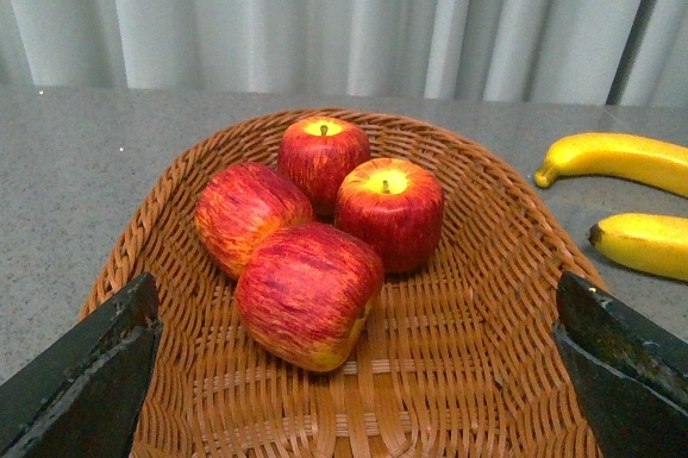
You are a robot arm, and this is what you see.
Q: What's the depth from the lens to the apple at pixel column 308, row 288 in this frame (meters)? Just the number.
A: 0.216
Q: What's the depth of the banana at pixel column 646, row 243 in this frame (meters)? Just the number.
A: 0.315
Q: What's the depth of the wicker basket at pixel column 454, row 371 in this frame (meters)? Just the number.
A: 0.246
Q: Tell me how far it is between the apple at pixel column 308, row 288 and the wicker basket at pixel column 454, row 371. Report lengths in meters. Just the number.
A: 0.096
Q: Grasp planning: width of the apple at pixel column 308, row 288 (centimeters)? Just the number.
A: 6.2
